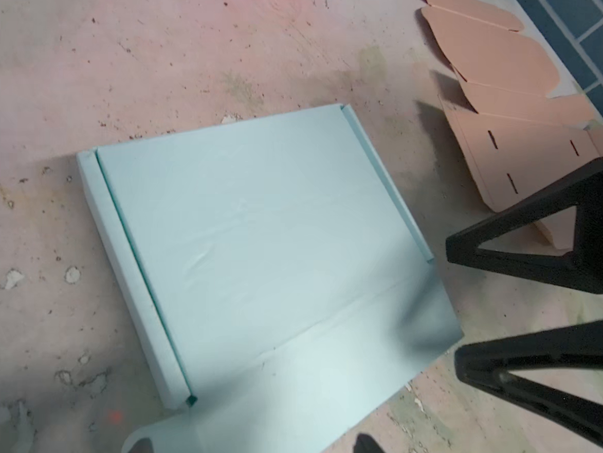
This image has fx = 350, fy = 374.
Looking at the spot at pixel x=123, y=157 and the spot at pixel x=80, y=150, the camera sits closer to the spot at pixel x=123, y=157.
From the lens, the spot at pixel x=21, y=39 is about 180 mm away.
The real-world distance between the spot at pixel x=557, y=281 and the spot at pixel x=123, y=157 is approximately 233 mm.
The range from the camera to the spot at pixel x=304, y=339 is 145 mm.
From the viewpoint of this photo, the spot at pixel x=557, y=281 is 212 mm away.
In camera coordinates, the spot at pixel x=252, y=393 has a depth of 126 mm.
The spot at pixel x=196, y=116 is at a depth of 217 mm.
